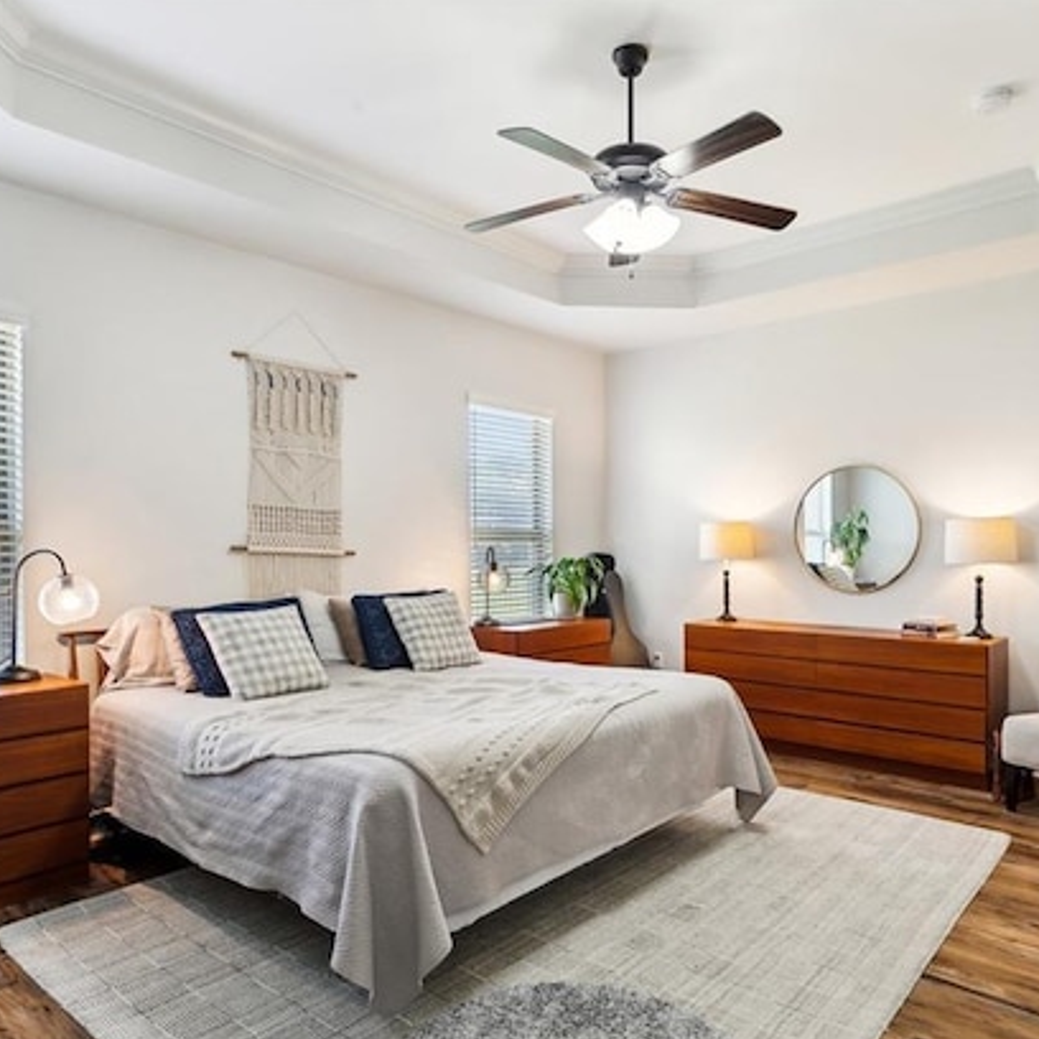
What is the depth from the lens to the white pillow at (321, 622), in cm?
386.1
